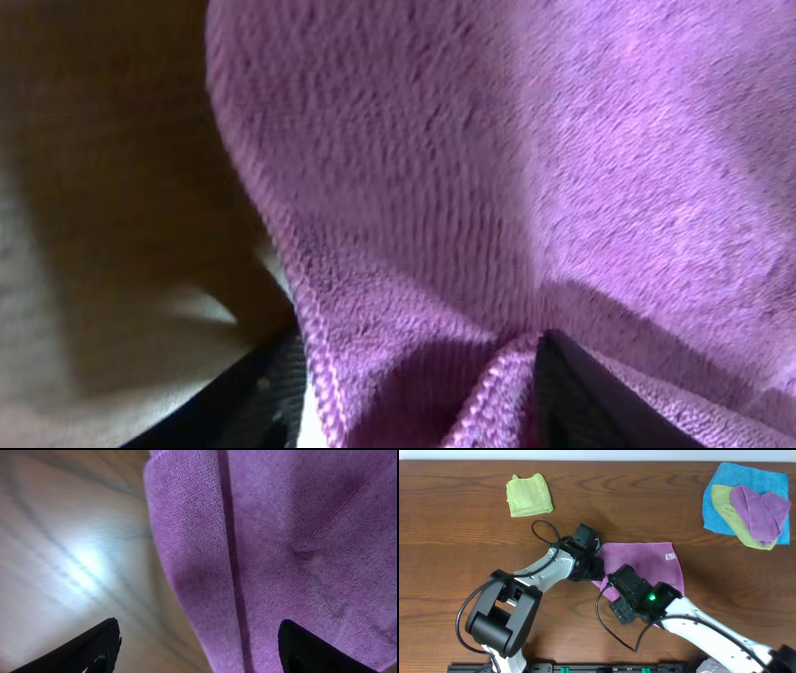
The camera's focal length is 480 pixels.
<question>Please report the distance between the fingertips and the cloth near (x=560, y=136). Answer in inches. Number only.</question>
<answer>2.1</answer>
